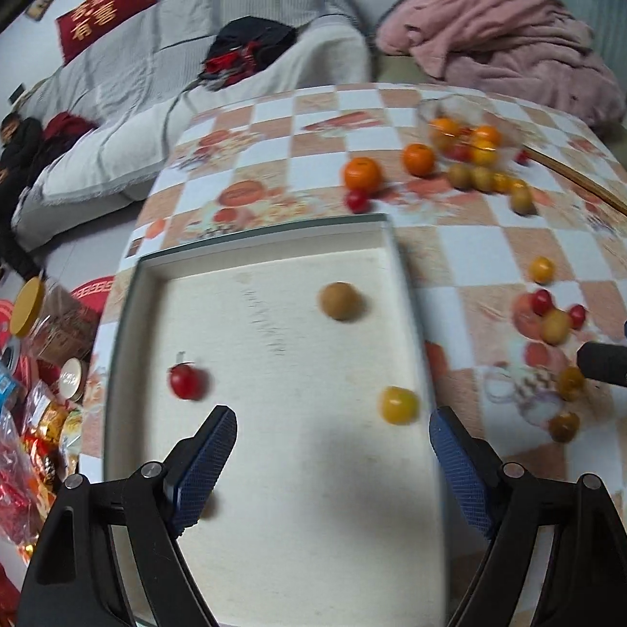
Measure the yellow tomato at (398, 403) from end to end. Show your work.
Actual span ≈ 2.1 cm
Edge pixels: (394, 424), (402, 388)
Span in pixels = √((402 - 394)² + (424 - 388)²) = 37 px
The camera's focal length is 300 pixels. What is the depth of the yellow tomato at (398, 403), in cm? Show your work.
Distance from the camera = focal length · actual span / span in pixels = 300 · 2.1 / 37 = 17.0 cm
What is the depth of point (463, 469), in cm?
7.8
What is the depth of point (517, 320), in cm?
19.5
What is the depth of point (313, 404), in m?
0.18
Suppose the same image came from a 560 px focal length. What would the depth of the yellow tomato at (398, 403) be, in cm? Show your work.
Distance from the camera = focal length · actual span / span in pixels = 560 · 2.1 / 37 = 31.8 cm
